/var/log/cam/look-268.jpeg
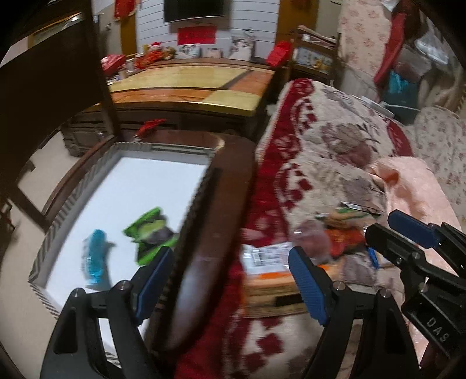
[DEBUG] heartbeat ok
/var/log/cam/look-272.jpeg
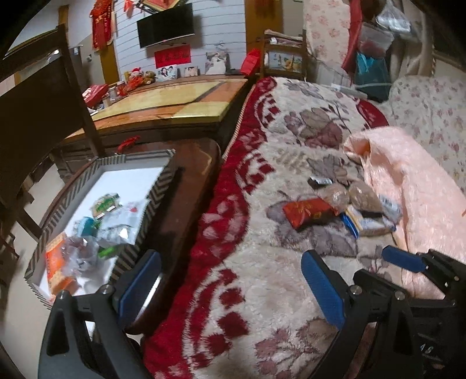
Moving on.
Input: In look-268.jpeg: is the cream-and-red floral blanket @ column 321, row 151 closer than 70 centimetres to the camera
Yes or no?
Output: yes
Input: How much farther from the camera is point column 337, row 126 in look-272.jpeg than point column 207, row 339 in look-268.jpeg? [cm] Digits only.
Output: 23.8
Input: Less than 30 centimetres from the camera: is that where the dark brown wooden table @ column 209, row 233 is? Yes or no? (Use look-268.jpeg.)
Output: yes
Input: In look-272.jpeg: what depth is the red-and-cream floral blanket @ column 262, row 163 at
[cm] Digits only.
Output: 34.4
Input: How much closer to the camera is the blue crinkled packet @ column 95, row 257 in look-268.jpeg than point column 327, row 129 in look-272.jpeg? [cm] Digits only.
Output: 23.9
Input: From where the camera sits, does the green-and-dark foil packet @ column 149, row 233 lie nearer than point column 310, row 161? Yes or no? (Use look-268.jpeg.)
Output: yes
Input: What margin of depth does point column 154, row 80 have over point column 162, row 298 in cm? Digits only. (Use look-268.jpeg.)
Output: 54.3
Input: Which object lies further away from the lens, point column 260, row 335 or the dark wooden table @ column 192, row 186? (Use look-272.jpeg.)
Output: dark wooden table @ column 192, row 186
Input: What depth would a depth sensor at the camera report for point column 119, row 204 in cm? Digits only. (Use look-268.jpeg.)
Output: 25.2
